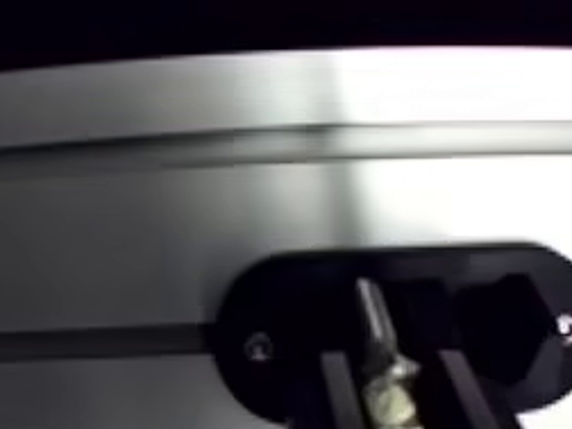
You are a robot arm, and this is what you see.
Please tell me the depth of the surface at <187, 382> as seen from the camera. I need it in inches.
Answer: 9.1 in
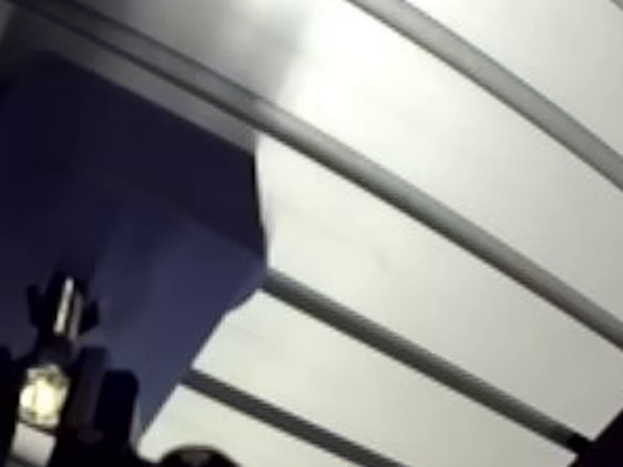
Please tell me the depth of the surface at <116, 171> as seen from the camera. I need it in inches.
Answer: 7.5 in
